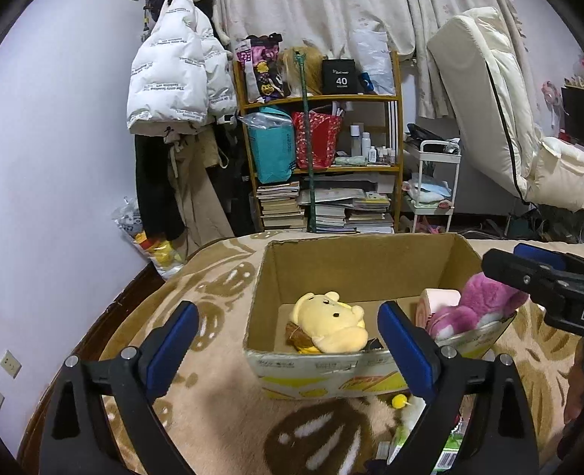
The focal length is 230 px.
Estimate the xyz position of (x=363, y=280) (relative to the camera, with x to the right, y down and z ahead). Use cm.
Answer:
(9.3, 5.6, 28.9)

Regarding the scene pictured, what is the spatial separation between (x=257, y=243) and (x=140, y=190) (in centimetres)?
65.0

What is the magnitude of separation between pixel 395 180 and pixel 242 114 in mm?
759

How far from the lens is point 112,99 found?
0.711 metres

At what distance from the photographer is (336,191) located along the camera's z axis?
3.520ft

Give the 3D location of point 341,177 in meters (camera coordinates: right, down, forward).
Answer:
(0.232, -0.279, 1.046)

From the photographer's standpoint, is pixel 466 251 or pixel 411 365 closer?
pixel 411 365

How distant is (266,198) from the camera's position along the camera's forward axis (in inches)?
41.59

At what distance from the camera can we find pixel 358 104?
1056 millimetres

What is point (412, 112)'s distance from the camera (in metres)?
1.013

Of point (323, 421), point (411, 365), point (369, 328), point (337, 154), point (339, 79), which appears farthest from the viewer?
point (337, 154)

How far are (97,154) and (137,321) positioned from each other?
846mm

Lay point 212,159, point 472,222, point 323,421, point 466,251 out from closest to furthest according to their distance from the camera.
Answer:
point 323,421 → point 466,251 → point 212,159 → point 472,222

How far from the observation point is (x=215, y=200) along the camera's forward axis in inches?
39.69

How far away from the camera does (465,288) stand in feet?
0.514

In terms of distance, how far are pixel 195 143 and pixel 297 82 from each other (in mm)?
519

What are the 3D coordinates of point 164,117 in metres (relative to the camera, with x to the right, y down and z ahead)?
(-0.380, -0.359, 0.554)

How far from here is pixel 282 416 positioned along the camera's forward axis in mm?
188

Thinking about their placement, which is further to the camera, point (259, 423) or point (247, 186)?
point (247, 186)

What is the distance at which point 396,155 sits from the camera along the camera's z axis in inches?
37.53

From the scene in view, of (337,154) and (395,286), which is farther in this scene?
(337,154)

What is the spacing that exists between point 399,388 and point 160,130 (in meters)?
0.894

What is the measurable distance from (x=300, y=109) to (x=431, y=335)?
97.9 centimetres
